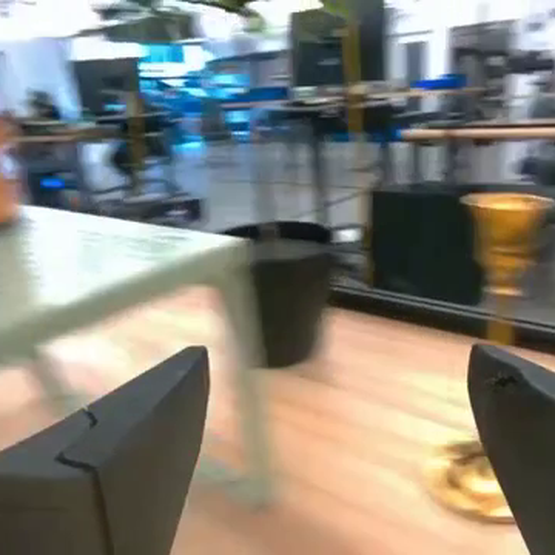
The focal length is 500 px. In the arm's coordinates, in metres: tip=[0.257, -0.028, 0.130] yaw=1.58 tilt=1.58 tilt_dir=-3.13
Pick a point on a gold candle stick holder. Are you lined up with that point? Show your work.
Gold candle stick holder: at (509, 213)
Spot straight below the gripper: below the image
Error right in the image ≈ 0.084 m
Error up in the image ≈ 0.120 m
Image right, in the arm's axes = (cos(yaw), sin(yaw)) = (cos(1.58), sin(1.58)) = (-0.009, 1.000)
Image up, in the arm's axes = (-sin(yaw), cos(yaw)) = (-1.000, -0.009)
Move = error right × image right + error up × image up = 0.084 × (-0.009, 1.000) + 0.120 × (-1.000, -0.009) = (-0.121, 0.083) m
New position = tip + move = (0.257, -0.028) + (-0.121, 0.083) = (0.136, 0.055) m
Distance to move = √((-0.121)² + 0.083²) = 0.147 m
Lined up (within 0.02 m)? 0.147 ≥ 0.02, so no
